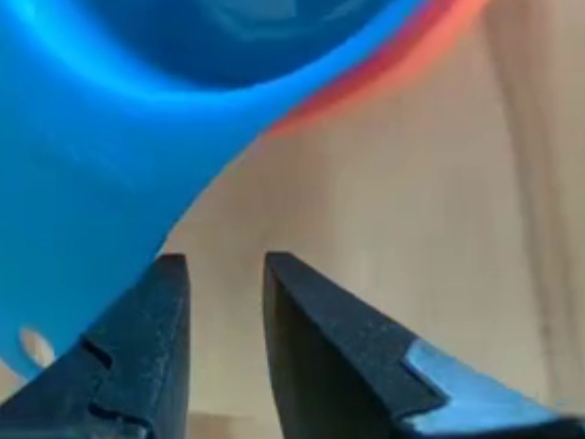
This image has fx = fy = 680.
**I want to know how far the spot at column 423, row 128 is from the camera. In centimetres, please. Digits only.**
14.5

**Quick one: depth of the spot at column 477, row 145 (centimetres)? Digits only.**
14.3

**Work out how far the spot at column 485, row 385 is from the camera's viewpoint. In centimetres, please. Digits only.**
7.1

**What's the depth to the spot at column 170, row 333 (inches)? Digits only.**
3.0

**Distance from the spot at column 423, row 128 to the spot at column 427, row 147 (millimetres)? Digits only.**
4

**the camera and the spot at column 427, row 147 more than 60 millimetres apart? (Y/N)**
Y

